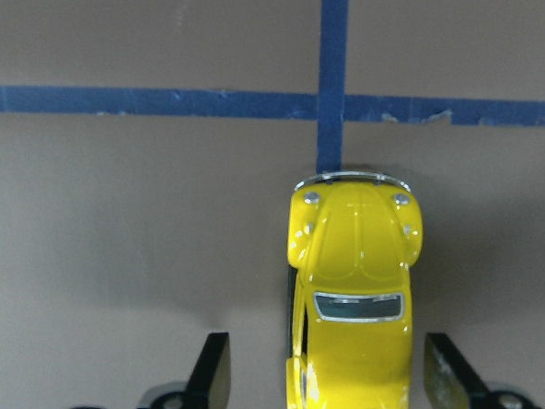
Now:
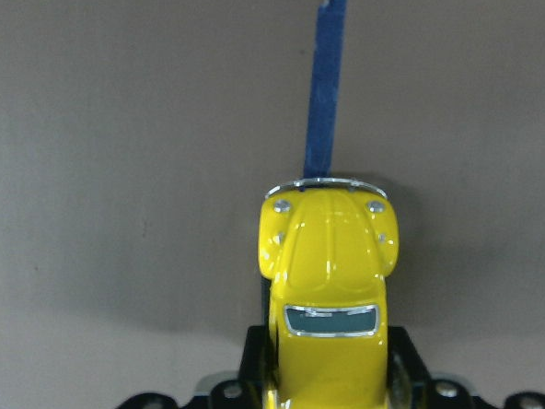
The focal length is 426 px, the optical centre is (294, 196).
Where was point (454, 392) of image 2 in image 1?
on the gripper
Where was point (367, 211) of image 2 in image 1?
moved
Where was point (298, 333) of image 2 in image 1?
moved
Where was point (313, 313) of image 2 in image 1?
moved
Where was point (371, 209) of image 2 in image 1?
moved
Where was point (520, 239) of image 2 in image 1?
out of view
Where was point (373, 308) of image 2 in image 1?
moved
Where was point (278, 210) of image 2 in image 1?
moved
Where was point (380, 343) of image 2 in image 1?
moved
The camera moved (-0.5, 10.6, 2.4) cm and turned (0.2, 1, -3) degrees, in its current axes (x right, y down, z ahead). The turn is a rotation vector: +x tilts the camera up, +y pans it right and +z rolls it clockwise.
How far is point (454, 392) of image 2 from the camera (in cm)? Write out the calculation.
Match in image 1: it moves with the camera, so can't triangulate
Depth ≈ 11.0 cm
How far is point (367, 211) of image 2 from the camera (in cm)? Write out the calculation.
Match in image 1: it moved, so can't triangulate
Depth ≈ 14.4 cm
